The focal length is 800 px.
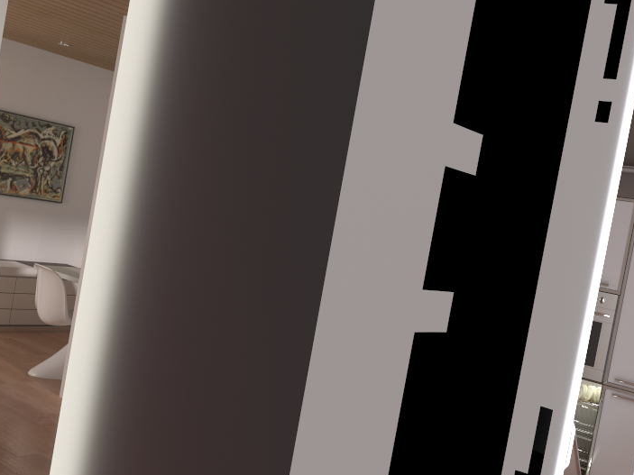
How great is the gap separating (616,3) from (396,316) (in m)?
1.26

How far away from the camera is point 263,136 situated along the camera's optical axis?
61.0 inches

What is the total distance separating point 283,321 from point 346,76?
461 mm

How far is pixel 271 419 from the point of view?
1477 millimetres

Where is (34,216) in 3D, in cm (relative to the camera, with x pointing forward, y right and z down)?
(810, -285, -21)

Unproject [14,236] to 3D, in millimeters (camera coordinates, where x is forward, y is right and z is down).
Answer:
(7960, -3004, -9)

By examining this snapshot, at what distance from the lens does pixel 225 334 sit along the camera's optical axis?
5.14 ft

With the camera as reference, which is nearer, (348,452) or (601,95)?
(348,452)

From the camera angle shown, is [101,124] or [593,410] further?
[101,124]

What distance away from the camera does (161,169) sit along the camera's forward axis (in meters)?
1.73

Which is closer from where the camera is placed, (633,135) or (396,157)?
(396,157)

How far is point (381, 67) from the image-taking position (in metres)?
1.46

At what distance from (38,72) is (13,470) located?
4841 mm

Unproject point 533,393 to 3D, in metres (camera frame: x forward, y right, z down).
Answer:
(2.26, 0.61, 0.44)

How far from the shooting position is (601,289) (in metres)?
5.29

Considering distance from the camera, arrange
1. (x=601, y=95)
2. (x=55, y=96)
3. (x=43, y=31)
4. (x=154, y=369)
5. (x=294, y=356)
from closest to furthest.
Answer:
(x=294, y=356) < (x=154, y=369) < (x=601, y=95) < (x=43, y=31) < (x=55, y=96)

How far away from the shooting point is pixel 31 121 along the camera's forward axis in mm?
7888

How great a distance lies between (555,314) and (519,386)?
26 cm

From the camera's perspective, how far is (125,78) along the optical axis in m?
1.83

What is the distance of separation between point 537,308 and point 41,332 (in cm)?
645

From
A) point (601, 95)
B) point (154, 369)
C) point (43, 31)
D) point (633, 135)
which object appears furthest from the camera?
point (43, 31)

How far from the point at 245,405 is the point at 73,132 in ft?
23.9

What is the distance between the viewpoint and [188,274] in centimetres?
165
